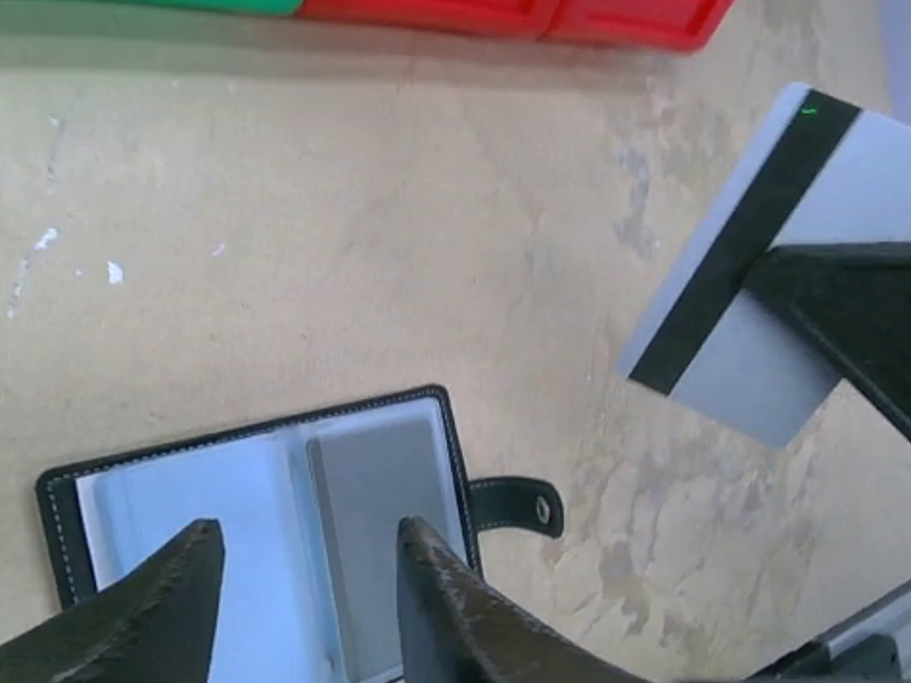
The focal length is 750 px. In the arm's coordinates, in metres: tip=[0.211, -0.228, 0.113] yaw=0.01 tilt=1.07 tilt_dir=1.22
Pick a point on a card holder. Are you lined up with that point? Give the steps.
Card holder: pixel (311, 490)
Where the gripper would land if lowered straight down: (145, 526)
Gap right in the image ≈ 0.054 m
Gap up in the image ≈ 0.012 m
Image right, in the arm's axes = (cos(yaw), sin(yaw)) = (cos(0.01), sin(0.01)) = (1.000, 0.010)
Image up, in the arm's axes = (-sin(yaw), cos(yaw)) = (-0.010, 1.000)
Move = gap right × image right + gap up × image up = 0.054 × (1.000, 0.010) + 0.012 × (-0.010, 1.000) = (0.054, 0.013) m
Target = tip + move = (0.211, -0.228) + (0.054, 0.013) = (0.265, -0.215) m
Distance to move = √(0.054² + 0.013²) = 0.056 m
Lined up (within 0.02 m)? 0.056 ≥ 0.02, so no
